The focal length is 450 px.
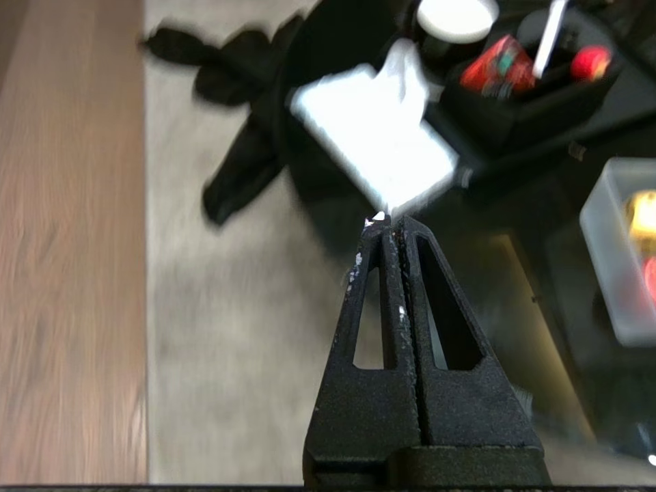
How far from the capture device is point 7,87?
1.212 m

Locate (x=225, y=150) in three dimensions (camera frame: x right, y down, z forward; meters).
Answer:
(-0.248, -0.227, 1.090)

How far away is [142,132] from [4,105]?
37.3cm

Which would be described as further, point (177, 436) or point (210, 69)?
point (210, 69)

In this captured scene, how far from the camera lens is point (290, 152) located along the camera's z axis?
54.7 cm

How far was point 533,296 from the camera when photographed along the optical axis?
447 mm

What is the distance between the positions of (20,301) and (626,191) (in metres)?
1.041

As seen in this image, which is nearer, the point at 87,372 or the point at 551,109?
the point at 551,109

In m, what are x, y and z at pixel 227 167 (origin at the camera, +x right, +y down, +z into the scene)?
(-0.230, -0.176, 1.021)

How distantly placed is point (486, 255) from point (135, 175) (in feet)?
2.853

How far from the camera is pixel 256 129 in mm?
1049

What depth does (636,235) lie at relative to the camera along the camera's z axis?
43.7cm

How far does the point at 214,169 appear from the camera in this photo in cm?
106.3

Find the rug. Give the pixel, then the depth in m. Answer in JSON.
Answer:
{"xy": [240, 329], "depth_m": 0.869}

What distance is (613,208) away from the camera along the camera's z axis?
1.375ft

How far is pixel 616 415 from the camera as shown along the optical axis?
0.390m

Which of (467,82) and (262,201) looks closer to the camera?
(467,82)

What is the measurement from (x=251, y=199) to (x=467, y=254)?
0.637 m
